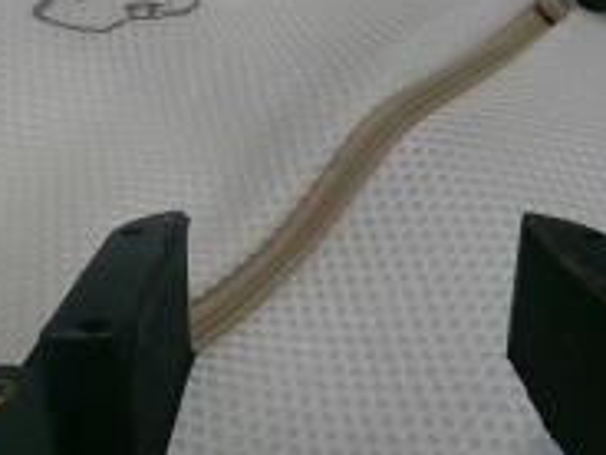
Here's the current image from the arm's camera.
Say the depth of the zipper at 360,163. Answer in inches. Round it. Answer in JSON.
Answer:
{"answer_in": 8}
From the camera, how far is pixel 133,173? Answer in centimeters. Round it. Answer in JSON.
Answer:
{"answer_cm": 19}
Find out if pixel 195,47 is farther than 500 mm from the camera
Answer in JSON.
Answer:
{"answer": false}
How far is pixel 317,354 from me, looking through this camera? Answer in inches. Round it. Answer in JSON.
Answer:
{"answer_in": 7}
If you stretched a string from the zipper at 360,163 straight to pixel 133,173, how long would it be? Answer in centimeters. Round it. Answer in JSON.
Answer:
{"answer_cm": 6}
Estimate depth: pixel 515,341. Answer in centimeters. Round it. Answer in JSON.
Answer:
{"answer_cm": 10}
